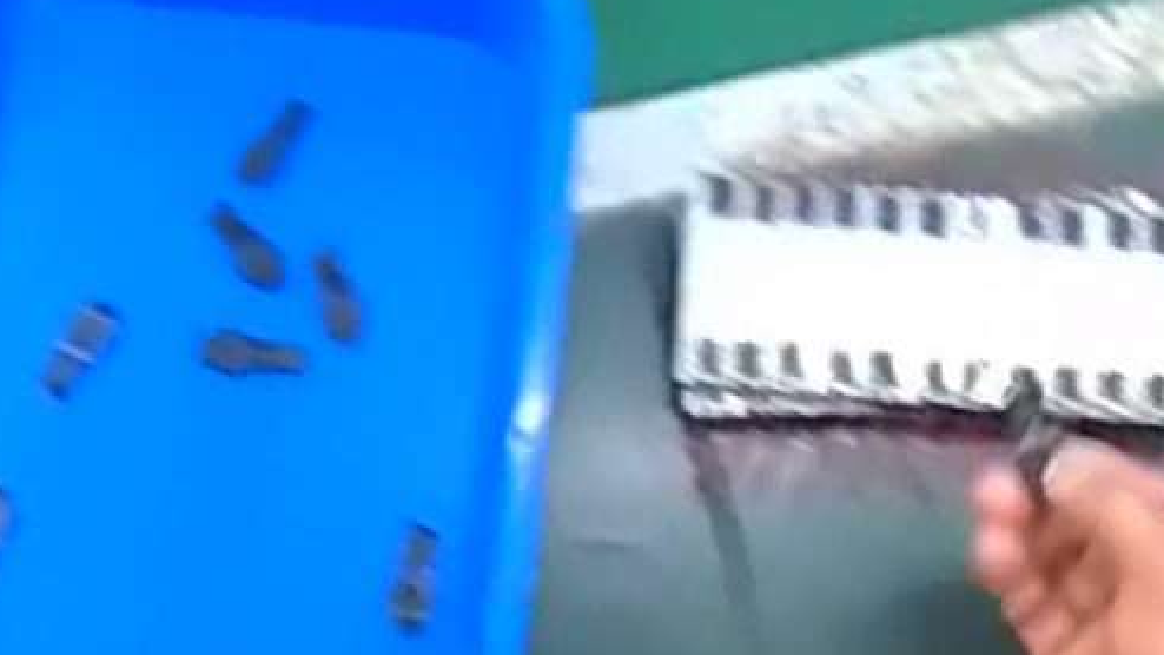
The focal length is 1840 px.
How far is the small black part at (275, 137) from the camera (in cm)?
70.2
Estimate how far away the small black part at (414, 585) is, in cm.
67.6
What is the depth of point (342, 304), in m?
0.699
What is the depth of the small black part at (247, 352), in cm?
68.4
